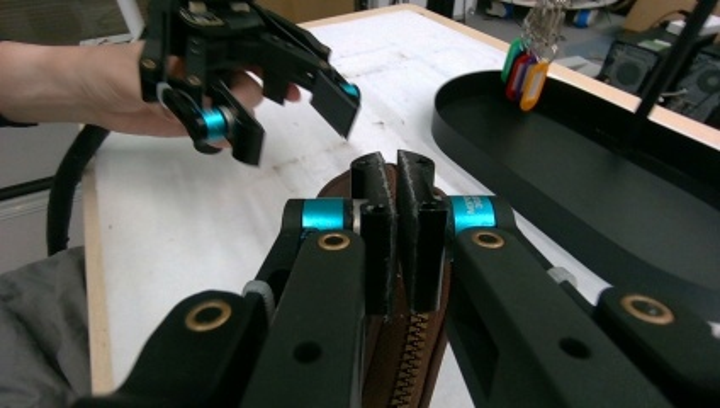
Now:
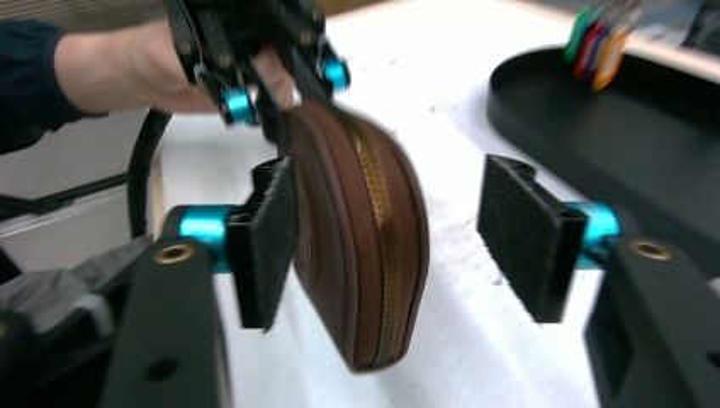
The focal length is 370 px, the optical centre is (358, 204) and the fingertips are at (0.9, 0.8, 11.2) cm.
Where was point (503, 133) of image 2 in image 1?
[443, 149]
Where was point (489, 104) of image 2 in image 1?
[434, 121]
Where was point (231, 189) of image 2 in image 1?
[176, 201]
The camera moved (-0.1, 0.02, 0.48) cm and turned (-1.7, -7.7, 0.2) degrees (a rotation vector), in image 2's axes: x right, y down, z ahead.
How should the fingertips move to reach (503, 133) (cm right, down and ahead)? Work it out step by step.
In image 1: (443, 149)
Lens distortion: small
With the camera's turn undone = (443, 149) rotated by (1.7, 7.7, -0.2) degrees = (498, 135)
Disparity in x = 498 − 503 = -5 px, too small to triangulate
Depth ≈ 30.6 cm
Right of the camera = (x − centre x) × depth / focal length = (503 − 358) × 30.6 / 370 = 12.0 cm
Down from the camera = (y − centre y) × depth / focal length = (133 − 204) × 30.6 / 370 = -5.9 cm
From the fingertips = (right, down, depth) − fingertips = (12.0, -5.9, 30.6) − (0.9, 0.8, 11.2) = (11.1, -6.7, 19.4) cm
Would the fingertips close on that exact spot? no
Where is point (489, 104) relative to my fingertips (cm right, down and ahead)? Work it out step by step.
In image 1: (434, 121)
Lens distortion: small
With the camera's turn undone = (434, 121) rotated by (1.7, 7.7, -0.2) degrees = (488, 106)
Disparity in y = 106 − 104 = 2 px, too small to triangulate
Depth ≈ 32.1 cm
Right of the camera = (x − centre x) × depth / focal length = (489 − 358) × 32.1 / 370 = 11.4 cm
Down from the camera = (y − centre y) × depth / focal length = (104 − 204) × 32.1 / 370 = -8.7 cm
From the fingertips = (right, down, depth) − fingertips = (11.4, -8.7, 32.1) − (0.9, 0.8, 11.2) = (10.5, -9.5, 20.9) cm
Would the fingertips close on that exact spot? no
